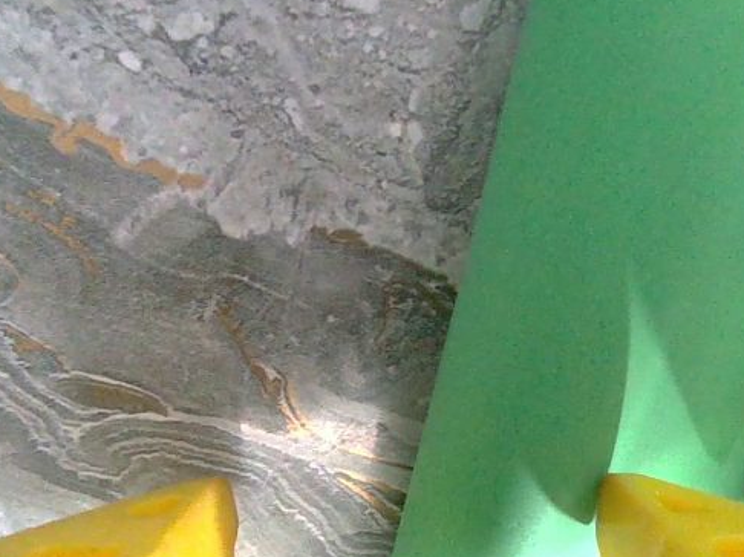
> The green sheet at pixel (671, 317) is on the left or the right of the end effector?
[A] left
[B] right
[B]
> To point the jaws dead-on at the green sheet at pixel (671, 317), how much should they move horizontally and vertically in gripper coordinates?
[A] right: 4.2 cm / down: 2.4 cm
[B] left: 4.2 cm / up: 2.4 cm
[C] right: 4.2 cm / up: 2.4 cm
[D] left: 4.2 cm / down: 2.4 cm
[C]
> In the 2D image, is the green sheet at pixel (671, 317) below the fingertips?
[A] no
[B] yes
[A]
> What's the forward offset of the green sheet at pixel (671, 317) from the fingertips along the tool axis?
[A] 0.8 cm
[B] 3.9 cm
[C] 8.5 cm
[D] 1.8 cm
[D]
